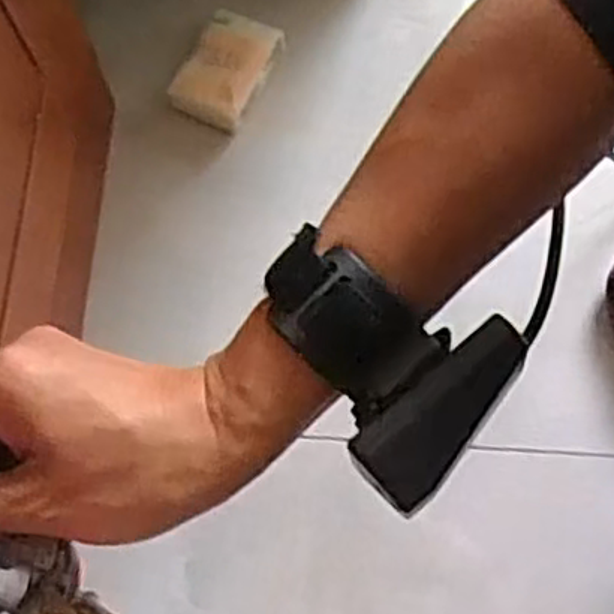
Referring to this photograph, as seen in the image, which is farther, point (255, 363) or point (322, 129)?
point (322, 129)

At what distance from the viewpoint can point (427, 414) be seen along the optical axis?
0.313 m

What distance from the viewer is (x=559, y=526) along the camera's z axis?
1.811 ft

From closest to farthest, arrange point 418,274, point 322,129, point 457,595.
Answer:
1. point 418,274
2. point 457,595
3. point 322,129

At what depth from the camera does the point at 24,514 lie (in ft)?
0.983

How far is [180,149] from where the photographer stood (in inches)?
24.12

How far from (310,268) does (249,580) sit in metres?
0.301

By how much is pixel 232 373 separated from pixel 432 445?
0.070m

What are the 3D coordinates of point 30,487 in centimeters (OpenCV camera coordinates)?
(-8.8, 5.7, 29.8)

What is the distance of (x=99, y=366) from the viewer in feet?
1.023

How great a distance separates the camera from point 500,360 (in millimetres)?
318

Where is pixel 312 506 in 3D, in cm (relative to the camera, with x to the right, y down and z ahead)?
(0.3, 11.7, 55.9)

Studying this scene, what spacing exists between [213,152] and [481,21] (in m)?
0.346

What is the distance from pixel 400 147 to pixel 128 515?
0.480ft

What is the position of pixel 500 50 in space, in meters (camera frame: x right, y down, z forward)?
(0.060, -0.080, 0.283)

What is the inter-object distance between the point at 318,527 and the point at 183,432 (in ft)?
0.901

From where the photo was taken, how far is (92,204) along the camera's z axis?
1.825ft

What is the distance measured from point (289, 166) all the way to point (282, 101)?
4.5 cm

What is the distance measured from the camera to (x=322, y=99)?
0.614 metres

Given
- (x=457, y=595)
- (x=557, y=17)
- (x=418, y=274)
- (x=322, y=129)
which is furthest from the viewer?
(x=322, y=129)

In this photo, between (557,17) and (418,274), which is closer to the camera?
(557,17)

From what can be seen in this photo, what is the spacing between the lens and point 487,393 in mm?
316

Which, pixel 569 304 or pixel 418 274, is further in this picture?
pixel 569 304
